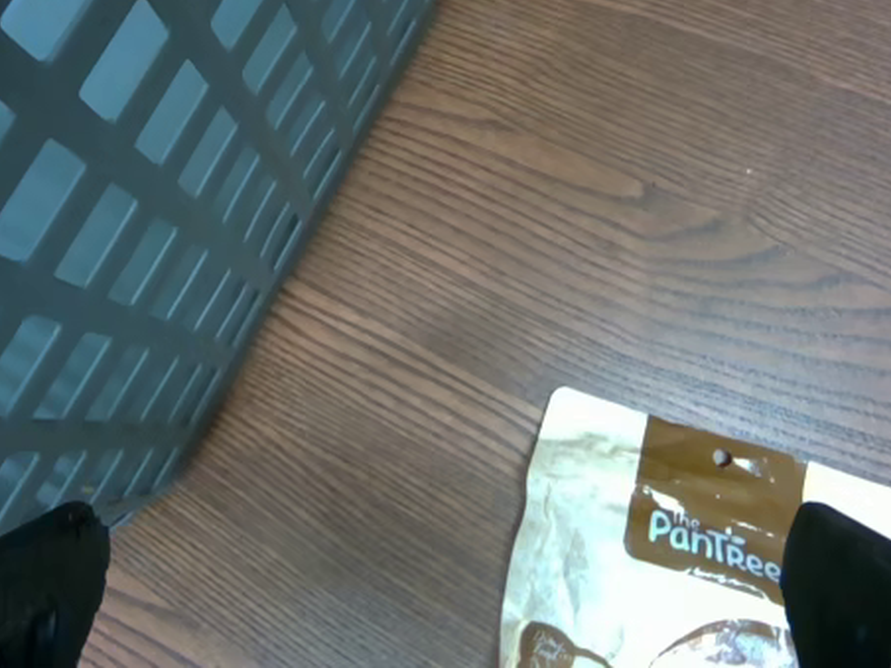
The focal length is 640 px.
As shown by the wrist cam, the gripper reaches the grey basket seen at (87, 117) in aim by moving up.
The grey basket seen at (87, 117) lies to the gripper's left.
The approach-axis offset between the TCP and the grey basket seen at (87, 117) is 3 inches.
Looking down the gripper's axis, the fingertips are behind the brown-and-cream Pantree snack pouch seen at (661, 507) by 5 inches.
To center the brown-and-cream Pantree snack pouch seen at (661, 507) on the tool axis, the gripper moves 4 inches right and 4 inches down.
